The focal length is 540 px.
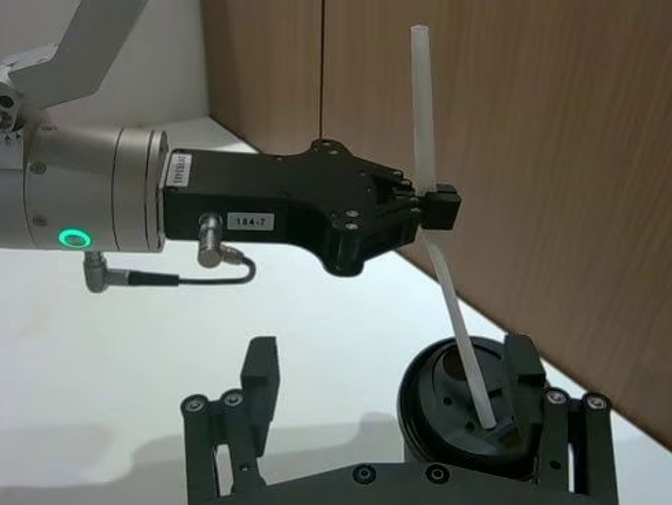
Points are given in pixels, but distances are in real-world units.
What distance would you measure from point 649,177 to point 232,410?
0.320 metres

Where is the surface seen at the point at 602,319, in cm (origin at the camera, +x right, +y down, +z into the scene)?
(20.7, 5.1, 40.9)

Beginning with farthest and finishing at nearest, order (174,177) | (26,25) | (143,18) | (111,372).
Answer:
(143,18) → (26,25) → (111,372) → (174,177)

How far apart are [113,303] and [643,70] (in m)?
0.476

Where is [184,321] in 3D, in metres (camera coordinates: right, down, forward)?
(-0.138, 0.063, 0.498)

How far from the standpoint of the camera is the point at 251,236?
248mm

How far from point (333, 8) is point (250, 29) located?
0.218 m

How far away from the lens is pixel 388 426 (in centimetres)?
40.8

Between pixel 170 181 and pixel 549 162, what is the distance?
11.59 inches

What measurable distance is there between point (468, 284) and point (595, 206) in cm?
16.8

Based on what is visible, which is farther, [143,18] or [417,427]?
[143,18]

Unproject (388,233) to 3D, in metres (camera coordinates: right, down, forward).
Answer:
(0.025, -0.009, 0.249)

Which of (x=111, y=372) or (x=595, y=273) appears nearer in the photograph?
(x=595, y=273)

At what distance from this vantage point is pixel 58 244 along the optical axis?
0.235 meters

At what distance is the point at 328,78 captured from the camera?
623 millimetres

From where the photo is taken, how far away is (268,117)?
78.4 cm

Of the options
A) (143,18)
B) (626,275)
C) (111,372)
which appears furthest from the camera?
(143,18)

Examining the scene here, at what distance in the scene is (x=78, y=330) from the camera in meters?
0.489

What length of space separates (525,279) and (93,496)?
1.202ft

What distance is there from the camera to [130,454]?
0.385 m

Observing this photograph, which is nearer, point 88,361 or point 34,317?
point 88,361

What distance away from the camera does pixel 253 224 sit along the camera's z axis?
24.5 cm

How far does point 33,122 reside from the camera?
0.725 ft
